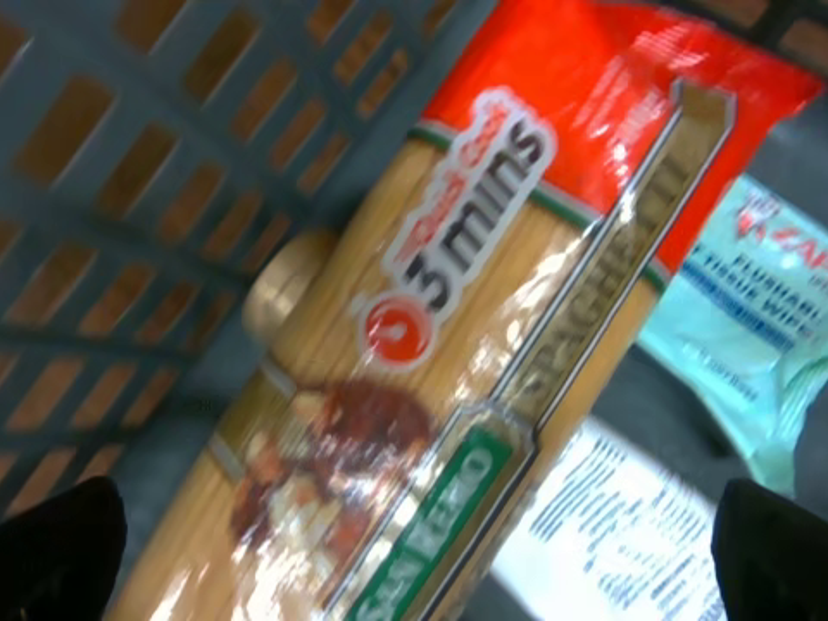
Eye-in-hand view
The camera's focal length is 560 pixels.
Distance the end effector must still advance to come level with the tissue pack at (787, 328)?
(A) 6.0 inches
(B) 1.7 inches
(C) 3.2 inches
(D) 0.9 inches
C
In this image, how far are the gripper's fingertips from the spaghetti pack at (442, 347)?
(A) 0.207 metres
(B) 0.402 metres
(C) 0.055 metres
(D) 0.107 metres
C
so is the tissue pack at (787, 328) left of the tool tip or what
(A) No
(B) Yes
A
